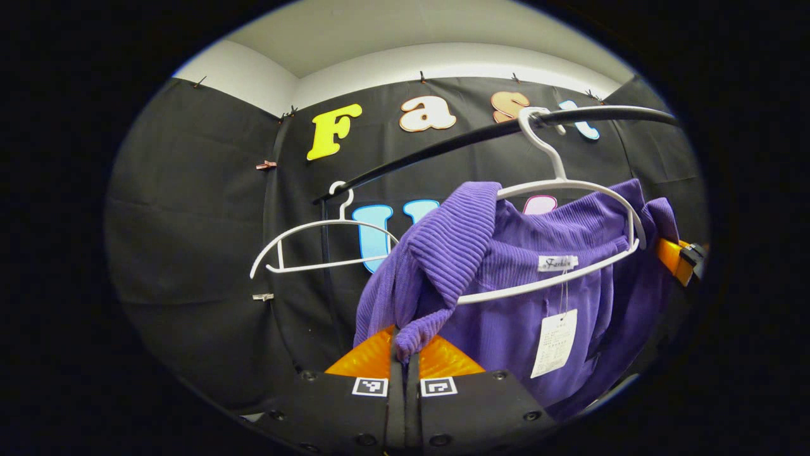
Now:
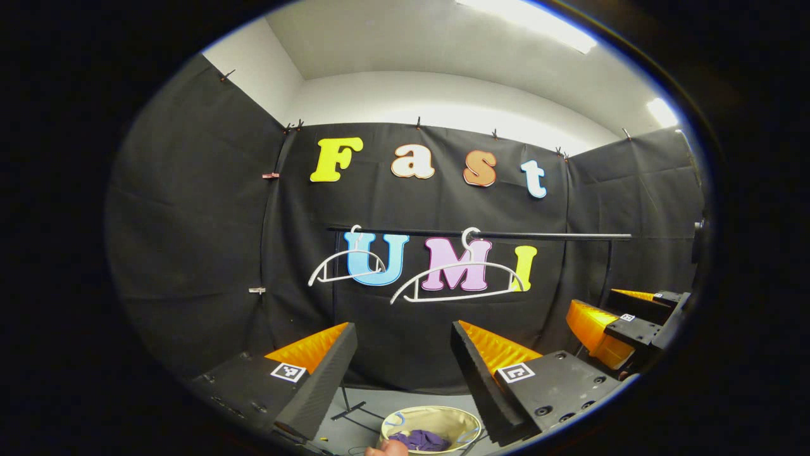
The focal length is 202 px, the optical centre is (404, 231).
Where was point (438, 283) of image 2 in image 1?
hidden
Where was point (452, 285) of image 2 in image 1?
hidden
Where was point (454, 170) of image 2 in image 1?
[480, 114]
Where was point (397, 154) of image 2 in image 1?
[405, 109]
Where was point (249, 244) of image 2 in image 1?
[250, 242]
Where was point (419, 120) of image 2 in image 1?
[422, 75]
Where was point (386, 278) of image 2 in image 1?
hidden
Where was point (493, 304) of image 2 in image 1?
hidden
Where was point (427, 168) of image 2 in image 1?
[446, 117]
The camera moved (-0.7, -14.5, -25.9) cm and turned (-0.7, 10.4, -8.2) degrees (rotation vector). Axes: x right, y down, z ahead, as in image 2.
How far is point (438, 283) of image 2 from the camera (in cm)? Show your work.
In image 1: hidden, so can't triangulate
Depth by eye ~ 87.3 cm
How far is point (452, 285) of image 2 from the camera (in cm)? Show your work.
In image 1: hidden, so can't triangulate
Depth by eye ~ 85.9 cm
